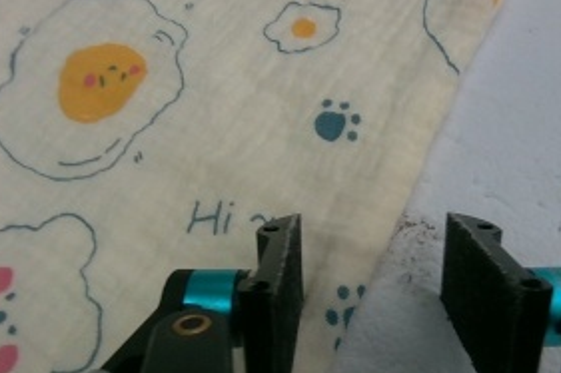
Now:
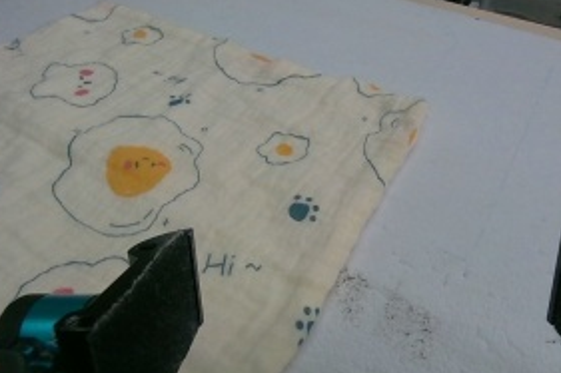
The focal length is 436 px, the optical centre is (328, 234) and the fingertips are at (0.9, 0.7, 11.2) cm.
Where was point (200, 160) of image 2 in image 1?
[184, 54]
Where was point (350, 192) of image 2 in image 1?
[406, 89]
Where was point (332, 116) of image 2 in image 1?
out of view
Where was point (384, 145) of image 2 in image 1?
[454, 9]
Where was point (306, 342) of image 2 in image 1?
[345, 338]
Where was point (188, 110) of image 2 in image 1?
out of view
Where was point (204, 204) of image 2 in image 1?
[192, 124]
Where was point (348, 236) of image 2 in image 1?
[408, 162]
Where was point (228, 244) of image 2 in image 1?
[225, 185]
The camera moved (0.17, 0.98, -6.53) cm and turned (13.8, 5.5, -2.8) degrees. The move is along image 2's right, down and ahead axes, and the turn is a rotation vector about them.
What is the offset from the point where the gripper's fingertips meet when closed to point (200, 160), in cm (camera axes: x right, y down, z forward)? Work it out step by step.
Same point in image 1: (184, 54)
Lens distortion: small
With the camera's turn undone = (184, 54) rotated by (-13.8, -5.5, 2.8) degrees = (154, 156)
Disparity in x = 154 - 200 = -46 px
Pixels from centre = 154 - 328 = -174 px
Depth = (focal length * move right - pixels from centre * move ahead) / disparity = (436 * 0.17 - (-174) * (-6.53)) / (-46) = (74.12 - 1136.22) / (-46) = -1062.1 / (-46) = 23.1 cm
Right of the camera = (x - centre x) * depth / focal length = (200 - 328) * 23.1 / 436 = -6.8 cm
Down from the camera = (y - centre y) * depth / focal length = (160 - 234) * 23.1 / 436 = -3.9 cm
From the fingertips = (right, down, depth) - fingertips = (-6.8, -3.9, 23.1) - (0.9, 0.7, 11.2) = (-7.7, -4.6, 11.9) cm
If I closed now, would that point be between the fingertips? no
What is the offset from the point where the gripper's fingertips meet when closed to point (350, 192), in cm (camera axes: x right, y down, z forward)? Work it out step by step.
Same point in image 1: (406, 89)
Lens distortion: small
With the camera's turn undone = (406, 89) rotated by (-13.8, -5.5, 2.8) degrees = (365, 203)
Disparity in x = 365 - 350 = 15 px
Pixels from centre = 365 - 328 = 37 px
Depth = (focal length * move right - pixels from centre * move ahead) / disparity = (436 * 0.17 - 37 * (-6.53)) / 15 = (74.12 - (-241.61)) / 15 = 315.73 / 15 = 21.0 cm
Right of the camera = (x - centre x) * depth / focal length = (350 - 328) * 21.0 / 436 = 1.1 cm
Down from the camera = (y - centre y) * depth / focal length = (192 - 234) * 21.0 / 436 = -2.0 cm
From the fingertips = (right, down, depth) - fingertips = (1.1, -2.0, 21.0) - (0.9, 0.7, 11.2) = (0.2, -2.7, 9.8) cm
If I closed now, would that point be between the fingertips? no
